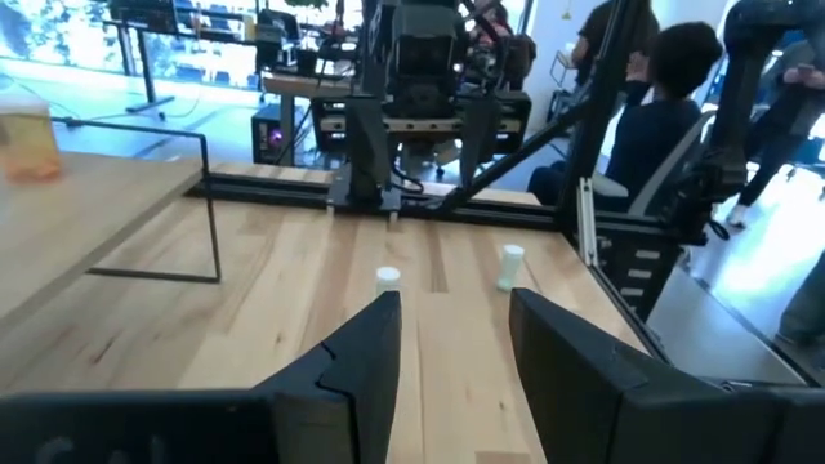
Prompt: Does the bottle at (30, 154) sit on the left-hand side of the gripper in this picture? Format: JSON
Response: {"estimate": true}

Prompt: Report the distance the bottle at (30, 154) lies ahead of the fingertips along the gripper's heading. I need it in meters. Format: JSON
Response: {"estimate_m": 0.256}

